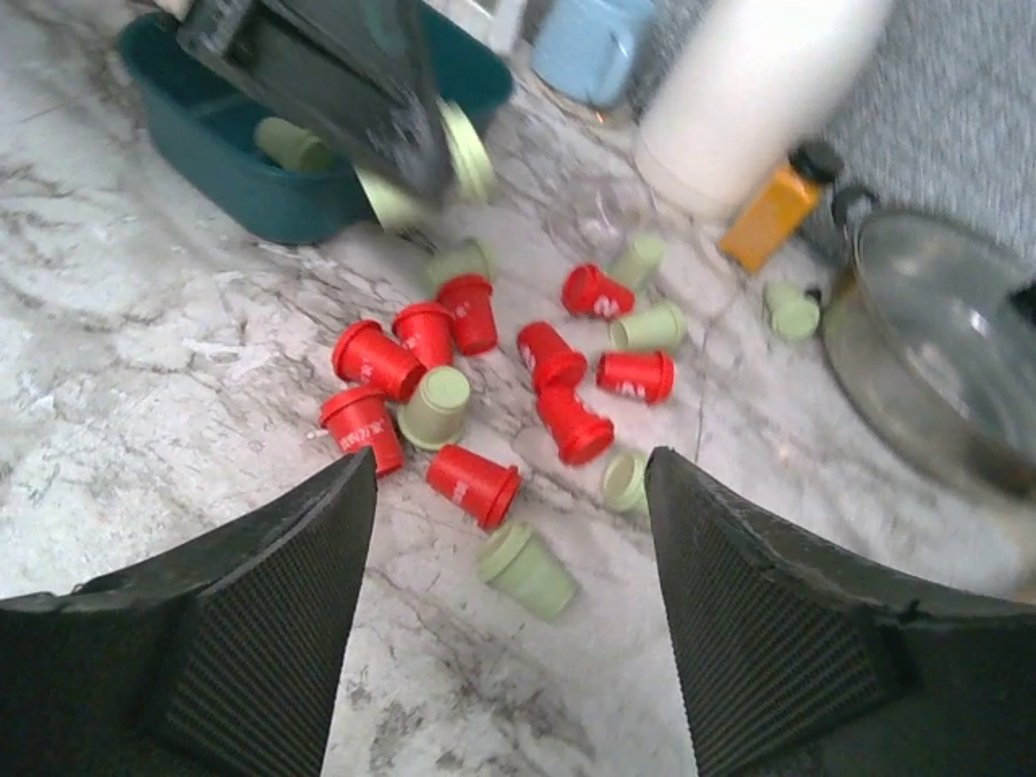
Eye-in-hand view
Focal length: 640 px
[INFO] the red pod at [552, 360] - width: 28 mm
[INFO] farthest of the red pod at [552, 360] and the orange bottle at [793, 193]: The orange bottle
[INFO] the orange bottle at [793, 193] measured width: 39 mm
